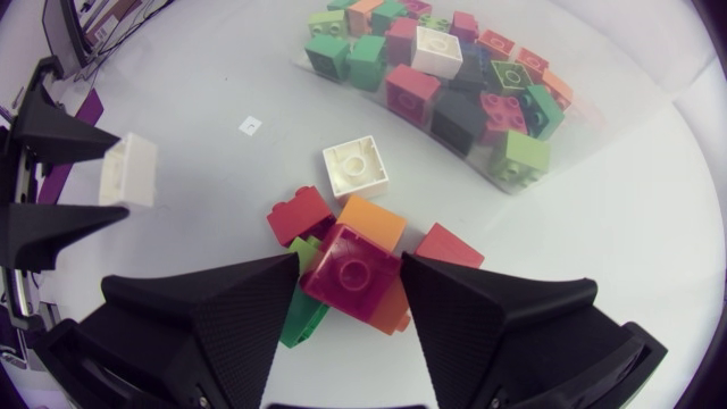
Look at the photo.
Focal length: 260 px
Operator: Pick the farther one: the surface at [408, 166] or the magenta brick located at [354, 278].
Robot: surface at [408, 166]
Operator: please estimate depth for the surface at [259, 59]
Use metres. Leave out the unit.
Robot: 0.233
Operator: Check the photo: how much farther is the surface at [486, 119] than the surface at [529, 111], in metres? Leave out the unit.
Robot: 0.027
Operator: Work out how far the surface at [382, 135] is from the camera's viewpoint. Use metres. Leave out the unit.
Robot: 0.179
